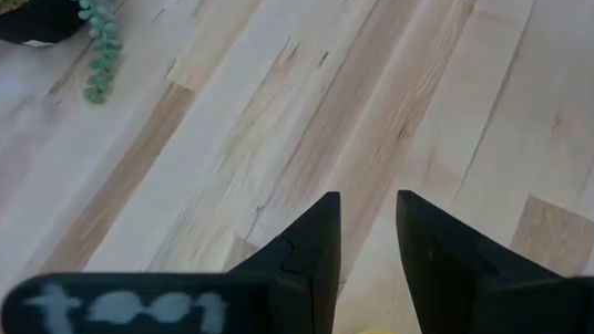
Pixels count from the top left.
1. how much further forward from fingertips to the small potted plant at 40,4
(in cm) Answer in a sentence.
Counting only the direction the gripper points, the small potted plant at 40,4 is ahead of the jaw tips by 21.1 centimetres.
2. If I want the fingers aimed exactly at the small potted plant at 40,4, how do I shift them without going forward (cm)? Answer in a sentence.
The in-plane displacement between the gripper axis and the small potted plant at 40,4 amounts to 25.2 centimetres to the left and 6.4 centimetres up.
